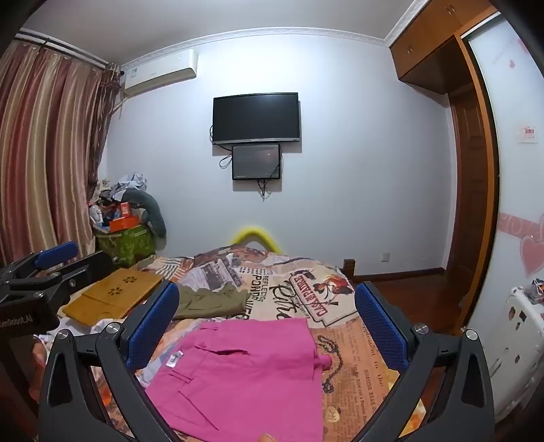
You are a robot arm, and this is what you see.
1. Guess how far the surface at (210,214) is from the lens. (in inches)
72.0 in
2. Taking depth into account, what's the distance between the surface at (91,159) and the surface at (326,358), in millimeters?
2433 mm
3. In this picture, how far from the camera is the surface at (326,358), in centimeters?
38.7 cm
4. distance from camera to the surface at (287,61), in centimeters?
148.5 cm
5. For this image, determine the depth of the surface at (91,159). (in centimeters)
152.0 cm
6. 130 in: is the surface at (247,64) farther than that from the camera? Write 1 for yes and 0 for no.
0
